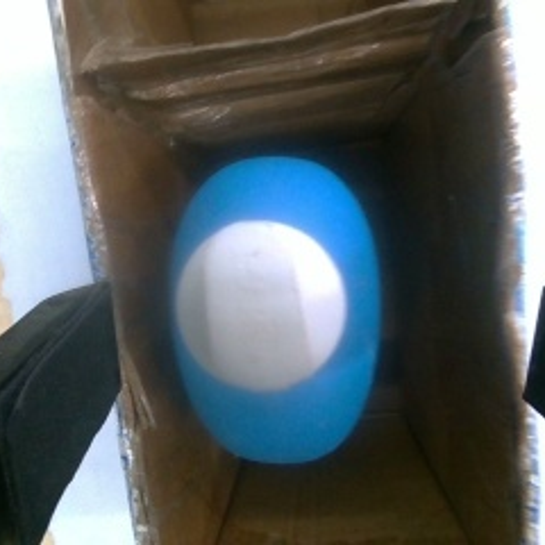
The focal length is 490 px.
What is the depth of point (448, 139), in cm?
14.5
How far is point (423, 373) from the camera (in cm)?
20.4
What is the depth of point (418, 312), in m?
0.201
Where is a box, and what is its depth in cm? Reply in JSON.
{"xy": [357, 85], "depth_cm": 16.5}
